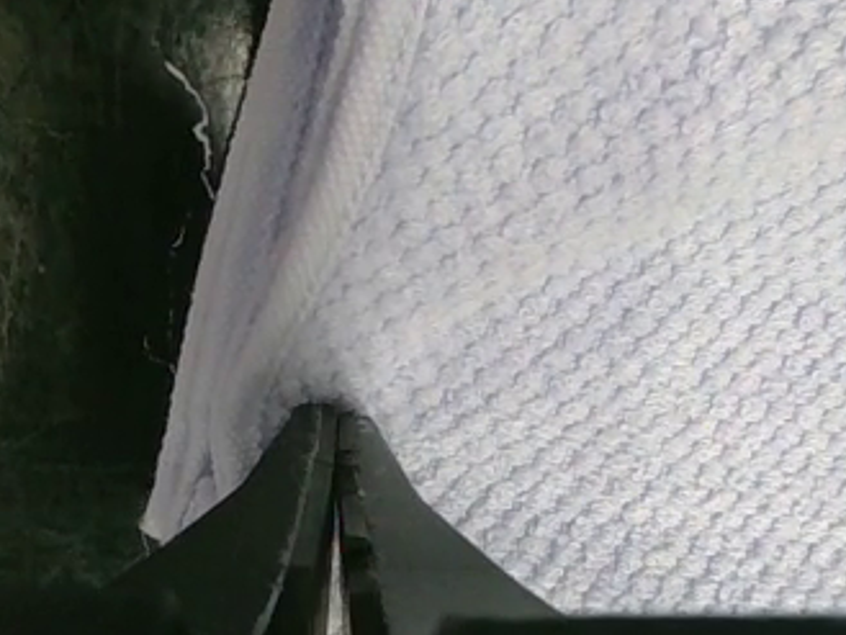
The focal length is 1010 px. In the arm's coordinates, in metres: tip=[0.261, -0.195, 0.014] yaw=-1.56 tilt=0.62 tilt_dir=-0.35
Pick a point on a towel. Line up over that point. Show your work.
Towel: pixel (690, 170)
Where the gripper would land: (319, 427)
Gap right in the picture ≈ 0.049 m
Gap up in the picture ≈ 0.041 m
Picture right, in the arm's axes = (cos(yaw), sin(yaw)) = (cos(-1.56), sin(-1.56)) = (0.011, -1.000)
Picture up, in the arm's axes = (-sin(yaw), cos(yaw)) = (1.000, 0.011)
Move = gap right * picture right + gap up * picture up = 0.049 * (0.011, -1.000) + 0.041 * (1.000, 0.011) = (0.042, -0.049) m
Target = tip + move = (0.261, -0.195) + (0.042, -0.049) = (0.303, -0.244) m
Length of the move = sqrt(0.042^2 + (-0.049)^2) = 0.065 m
Lined up already (within 0.02 m)? 0.065 >= 0.02, so no
